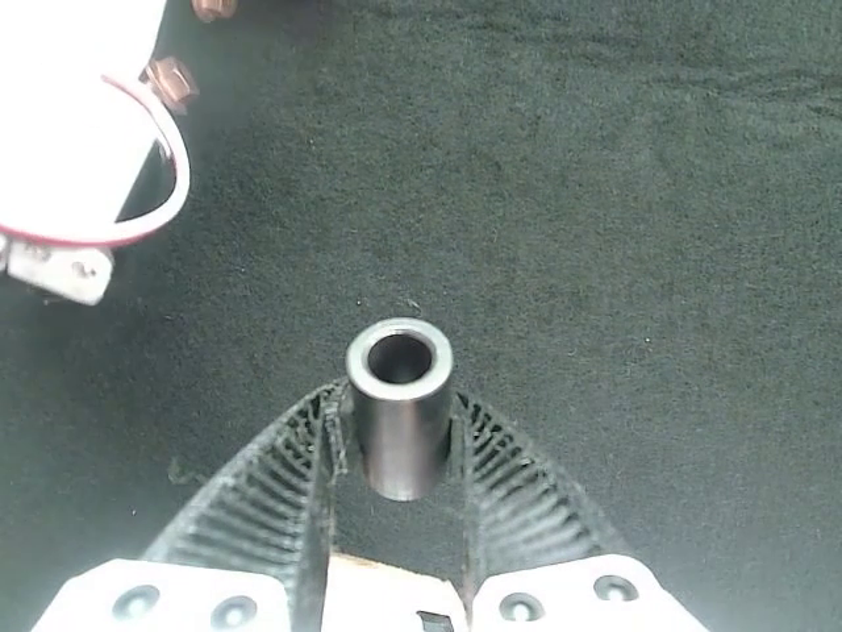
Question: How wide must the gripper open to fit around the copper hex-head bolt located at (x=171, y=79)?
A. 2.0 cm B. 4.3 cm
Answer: A. 2.0 cm

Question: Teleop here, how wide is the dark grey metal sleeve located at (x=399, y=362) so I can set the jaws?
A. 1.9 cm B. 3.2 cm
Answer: A. 1.9 cm

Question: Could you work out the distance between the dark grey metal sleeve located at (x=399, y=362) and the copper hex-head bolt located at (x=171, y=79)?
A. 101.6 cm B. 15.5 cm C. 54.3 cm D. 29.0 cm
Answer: B. 15.5 cm

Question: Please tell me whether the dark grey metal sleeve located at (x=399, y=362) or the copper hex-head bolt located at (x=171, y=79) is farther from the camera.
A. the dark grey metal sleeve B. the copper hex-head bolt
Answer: B. the copper hex-head bolt

